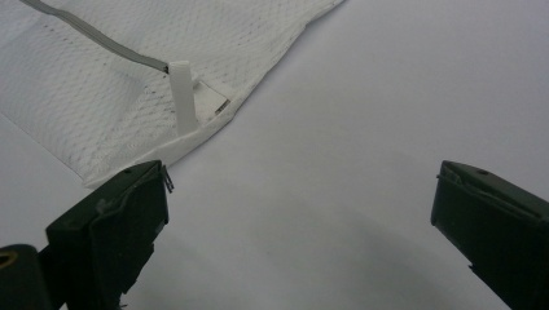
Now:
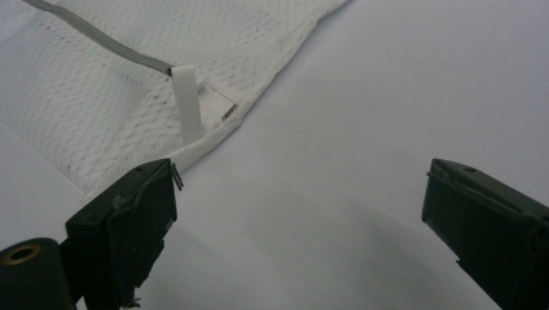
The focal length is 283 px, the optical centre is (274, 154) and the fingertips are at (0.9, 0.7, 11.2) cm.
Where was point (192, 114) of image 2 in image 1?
[187, 107]
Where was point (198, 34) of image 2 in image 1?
[195, 36]
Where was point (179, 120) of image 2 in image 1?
[175, 113]
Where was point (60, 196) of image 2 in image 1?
[60, 185]
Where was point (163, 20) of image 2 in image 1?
[162, 23]
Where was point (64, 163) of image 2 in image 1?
[65, 153]
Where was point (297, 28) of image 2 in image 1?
[287, 30]
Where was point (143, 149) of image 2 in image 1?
[141, 138]
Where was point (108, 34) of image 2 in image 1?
[108, 36]
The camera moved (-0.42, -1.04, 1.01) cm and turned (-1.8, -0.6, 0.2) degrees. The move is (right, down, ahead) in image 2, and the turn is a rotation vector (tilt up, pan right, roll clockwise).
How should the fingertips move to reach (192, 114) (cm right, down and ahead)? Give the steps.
In image 1: (187, 107)
Lens distortion: small
Without the rotation = (187, 107) rotated by (1.8, 0.6, -0.2) degrees = (190, 98)
Parallax in y = 98 - 114 = -16 px
Pixels from centre = 98 - 154 = -56 px
Depth = (focal length · move down - pixels from centre · move ahead) / parallax = (283 · (-1.04) - (-56) · 1.01) / (-16) = (-294.32 - (-56.56)) / (-16) = -237.76 / (-16) = 14.9 cm
Right of the camera = (x - centre x) · depth / focal length = (192 - 274) · 14.9 / 283 = -4.3 cm
Down from the camera = (y - centre y) · depth / focal length = (114 - 154) · 14.9 / 283 = -2.1 cm
From the fingertips = (right, down, depth) - fingertips = (-4.3, -2.1, 14.9) - (0.9, 0.7, 11.2) = (-5.2, -2.8, 3.7) cm
Would the fingertips close on that exact spot? no
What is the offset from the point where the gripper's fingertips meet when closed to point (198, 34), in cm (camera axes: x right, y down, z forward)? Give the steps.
In image 1: (195, 36)
Lens distortion: small
Without the rotation = (195, 36) rotated by (1.8, 0.6, -0.2) degrees = (197, 26)
Parallax in y = 26 - 34 = -8 px, too small to triangulate
Depth ≈ 20.0 cm
Right of the camera = (x - centre x) · depth / focal length = (198 - 274) · 20.0 / 283 = -5.4 cm
Down from the camera = (y - centre y) · depth / focal length = (34 - 154) · 20.0 / 283 = -8.5 cm
From the fingertips = (right, down, depth) - fingertips = (-5.4, -8.5, 20.0) - (0.9, 0.7, 11.2) = (-6.3, -9.2, 8.8) cm
Would the fingertips close on that exact spot? no
